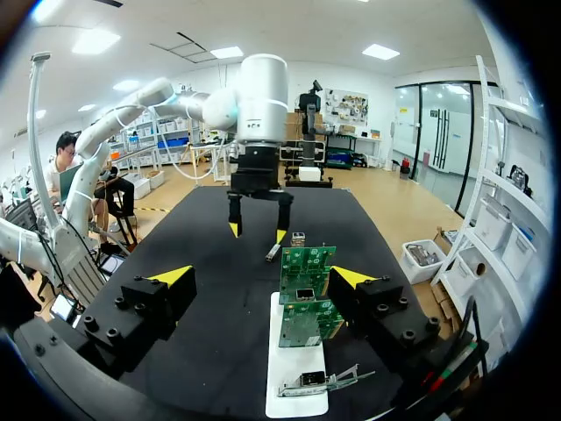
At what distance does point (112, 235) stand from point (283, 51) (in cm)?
411.6

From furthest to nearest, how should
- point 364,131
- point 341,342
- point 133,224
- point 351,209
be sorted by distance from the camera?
1. point 364,131
2. point 133,224
3. point 351,209
4. point 341,342

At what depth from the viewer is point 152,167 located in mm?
3864

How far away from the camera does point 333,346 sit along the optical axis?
206 millimetres

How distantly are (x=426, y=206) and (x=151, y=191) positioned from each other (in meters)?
4.452

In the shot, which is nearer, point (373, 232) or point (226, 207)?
point (373, 232)

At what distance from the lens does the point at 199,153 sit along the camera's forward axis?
9.948ft

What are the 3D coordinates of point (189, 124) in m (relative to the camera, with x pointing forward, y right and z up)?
(3.371, -1.634, 1.647)

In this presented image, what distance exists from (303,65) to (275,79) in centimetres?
412.0

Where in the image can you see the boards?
(302, 288)

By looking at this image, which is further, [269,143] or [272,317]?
[269,143]

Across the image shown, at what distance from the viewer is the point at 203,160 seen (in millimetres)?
3761

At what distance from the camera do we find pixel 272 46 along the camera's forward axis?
2484 mm

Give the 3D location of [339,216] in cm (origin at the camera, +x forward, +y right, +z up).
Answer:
(55.7, 22.8, -4.0)

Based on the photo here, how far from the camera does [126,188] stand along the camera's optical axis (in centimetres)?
146.3

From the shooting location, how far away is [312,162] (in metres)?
2.578

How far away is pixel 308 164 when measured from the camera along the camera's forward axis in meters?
2.585

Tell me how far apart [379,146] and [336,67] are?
7.037 ft
